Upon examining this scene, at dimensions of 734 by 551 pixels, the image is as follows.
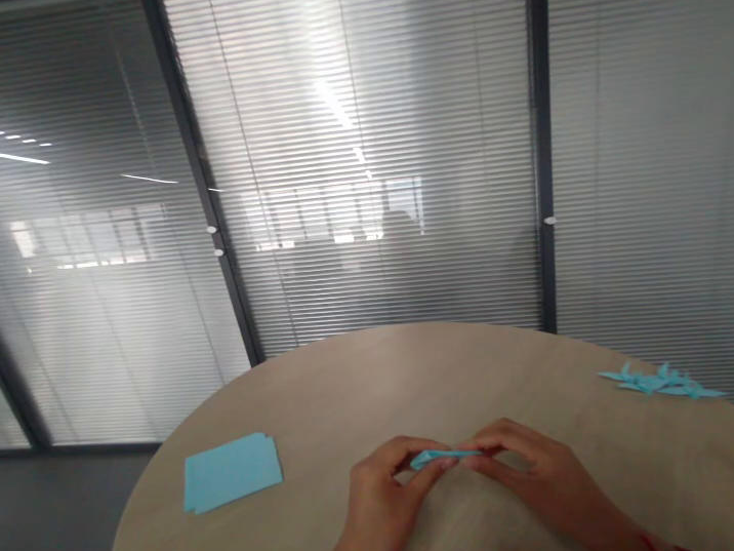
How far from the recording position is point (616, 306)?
109.2cm

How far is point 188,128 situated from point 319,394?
1.129 m

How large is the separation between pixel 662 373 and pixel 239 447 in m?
0.705

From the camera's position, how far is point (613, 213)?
1.057 meters

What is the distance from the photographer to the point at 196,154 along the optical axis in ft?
3.531

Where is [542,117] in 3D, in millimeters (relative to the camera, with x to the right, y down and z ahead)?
(539, -641, 989)

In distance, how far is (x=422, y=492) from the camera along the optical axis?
0.934 feet

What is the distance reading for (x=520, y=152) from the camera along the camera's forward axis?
1044mm

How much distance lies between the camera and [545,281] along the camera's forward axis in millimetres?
1140

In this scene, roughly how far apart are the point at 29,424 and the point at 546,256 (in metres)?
2.531

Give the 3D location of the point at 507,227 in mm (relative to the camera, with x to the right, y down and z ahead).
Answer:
(485, -219, 1131)

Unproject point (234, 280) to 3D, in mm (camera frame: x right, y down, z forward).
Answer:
(-483, 26, 1195)

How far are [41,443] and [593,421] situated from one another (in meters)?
2.495

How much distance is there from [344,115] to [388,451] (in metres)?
3.665

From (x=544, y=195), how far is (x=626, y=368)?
2.444 feet

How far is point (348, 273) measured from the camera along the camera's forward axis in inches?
79.31

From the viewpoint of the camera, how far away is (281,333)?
4.403ft

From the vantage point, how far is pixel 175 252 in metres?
4.093
